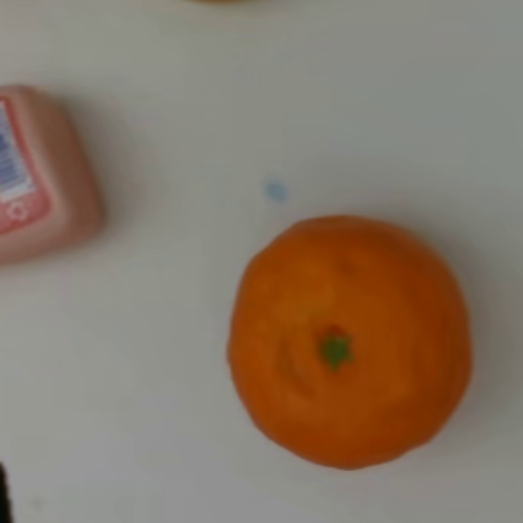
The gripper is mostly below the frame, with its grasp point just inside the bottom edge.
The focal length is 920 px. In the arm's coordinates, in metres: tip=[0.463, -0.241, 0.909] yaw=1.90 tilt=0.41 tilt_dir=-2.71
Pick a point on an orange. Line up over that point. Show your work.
Orange: pixel (349, 343)
Going straight down, the gripper lands at: (367, 383)
Error right in the image ≈ -0.005 m
Error up in the image ≈ 0.011 m
Image right, in the arm's axes = (cos(yaw), sin(yaw)) = (cos(1.90), sin(1.90)) = (-0.323, 0.946)
Image up, in the arm's axes = (-sin(yaw), cos(yaw)) = (-0.946, -0.323)
Move = error right * image right + error up * image up = -0.005 * (-0.323, 0.946) + 0.011 * (-0.946, -0.323) = (-0.009, -0.008) m
New position = tip + move = (0.463, -0.241) + (-0.009, -0.008) = (0.454, -0.249) m
Distance to move = sqrt((-0.009)^2 + (-0.008)^2) = 0.012 m
Lined up to begin with (within 0.02 m)? 0.012 < 0.02, so yes
